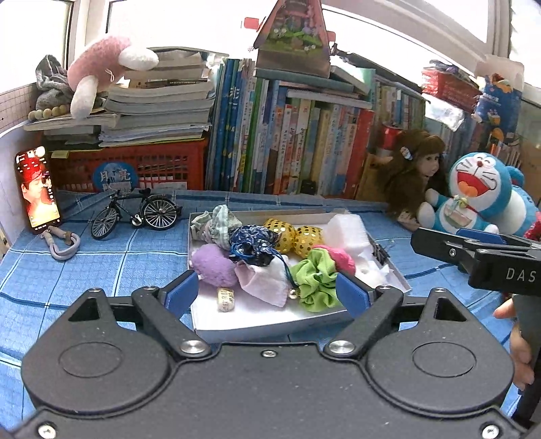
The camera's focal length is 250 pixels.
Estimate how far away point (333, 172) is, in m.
0.61
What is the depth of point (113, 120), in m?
0.35
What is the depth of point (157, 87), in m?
0.38
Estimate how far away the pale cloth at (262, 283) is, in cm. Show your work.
Physical size ≈ 6.2 cm
Edge pixels: (240, 287), (288, 279)
Apparent size = sqrt((288 - 240)^2 + (287 - 279)^2) = 49 px
Distance from the camera = focal length * physical size / apparent size = 250 * 6.2 / 49 = 31.6 cm
